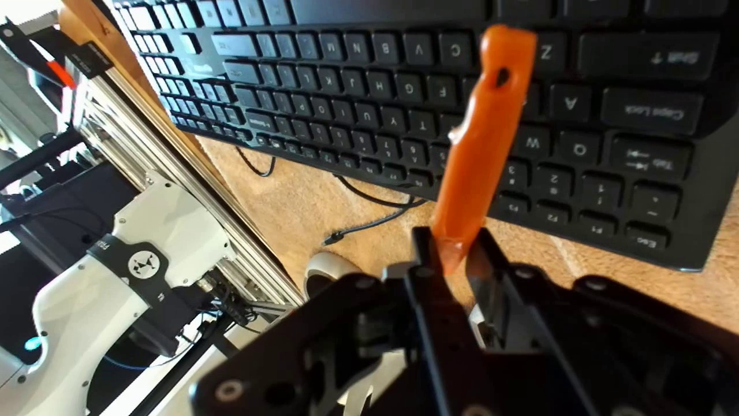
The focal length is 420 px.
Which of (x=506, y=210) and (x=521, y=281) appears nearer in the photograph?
(x=521, y=281)

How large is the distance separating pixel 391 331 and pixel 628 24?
0.392ft

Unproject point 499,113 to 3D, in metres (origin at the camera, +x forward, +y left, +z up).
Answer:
(0.118, -0.035, 0.027)

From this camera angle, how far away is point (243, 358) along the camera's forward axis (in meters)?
0.090

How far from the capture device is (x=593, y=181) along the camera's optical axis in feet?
0.559

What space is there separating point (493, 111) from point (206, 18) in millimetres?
241

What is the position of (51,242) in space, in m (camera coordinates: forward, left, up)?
(0.676, 0.513, -0.053)

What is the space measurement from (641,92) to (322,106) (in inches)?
6.69

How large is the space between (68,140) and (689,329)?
3.019ft

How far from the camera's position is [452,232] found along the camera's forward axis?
151mm

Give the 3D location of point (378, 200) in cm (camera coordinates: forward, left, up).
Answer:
(32.1, -0.4, 0.7)

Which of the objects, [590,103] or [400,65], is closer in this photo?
[590,103]

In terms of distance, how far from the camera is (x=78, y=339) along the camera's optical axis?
0.537m

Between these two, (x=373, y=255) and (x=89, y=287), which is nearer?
(x=373, y=255)

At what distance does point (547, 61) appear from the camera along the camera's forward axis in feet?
0.505

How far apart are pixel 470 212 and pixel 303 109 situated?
0.163 m

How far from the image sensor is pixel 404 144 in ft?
0.756

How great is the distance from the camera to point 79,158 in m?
0.783

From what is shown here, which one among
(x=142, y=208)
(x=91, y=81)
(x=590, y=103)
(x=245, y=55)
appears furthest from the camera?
(x=142, y=208)

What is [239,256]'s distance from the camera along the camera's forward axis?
0.706 metres

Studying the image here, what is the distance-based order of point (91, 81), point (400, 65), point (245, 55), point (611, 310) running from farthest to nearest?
point (91, 81), point (245, 55), point (400, 65), point (611, 310)

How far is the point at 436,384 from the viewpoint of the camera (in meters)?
0.075

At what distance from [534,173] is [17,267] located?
3.626ft
